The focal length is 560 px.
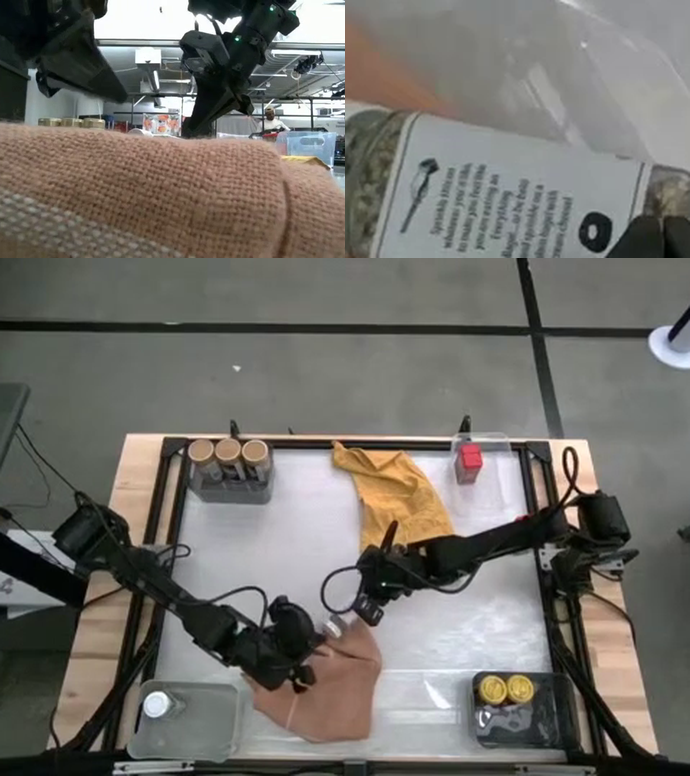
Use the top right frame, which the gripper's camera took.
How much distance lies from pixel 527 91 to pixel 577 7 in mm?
33

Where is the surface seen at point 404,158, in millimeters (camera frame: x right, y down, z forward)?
(-27, 7, 146)

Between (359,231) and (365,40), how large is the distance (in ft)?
0.254

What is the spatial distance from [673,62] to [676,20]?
14 mm

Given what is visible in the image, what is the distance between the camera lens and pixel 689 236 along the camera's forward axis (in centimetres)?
9.0

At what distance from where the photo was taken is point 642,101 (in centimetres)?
17.6

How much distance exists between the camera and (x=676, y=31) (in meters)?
0.176

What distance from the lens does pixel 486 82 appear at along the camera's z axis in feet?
0.659

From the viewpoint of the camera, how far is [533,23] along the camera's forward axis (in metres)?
0.198

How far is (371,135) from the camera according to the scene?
15.2cm

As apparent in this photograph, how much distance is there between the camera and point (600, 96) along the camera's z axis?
183 millimetres

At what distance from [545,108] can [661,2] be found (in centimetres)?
5.2

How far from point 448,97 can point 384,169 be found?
2.47 inches

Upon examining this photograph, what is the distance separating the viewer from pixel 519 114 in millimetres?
194

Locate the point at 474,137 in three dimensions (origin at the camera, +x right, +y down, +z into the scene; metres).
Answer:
(-0.010, 0.002, 0.144)

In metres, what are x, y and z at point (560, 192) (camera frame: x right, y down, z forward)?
(0.011, 0.015, 0.132)

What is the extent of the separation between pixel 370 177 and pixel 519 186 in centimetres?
3.9

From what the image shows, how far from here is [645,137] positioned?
174mm
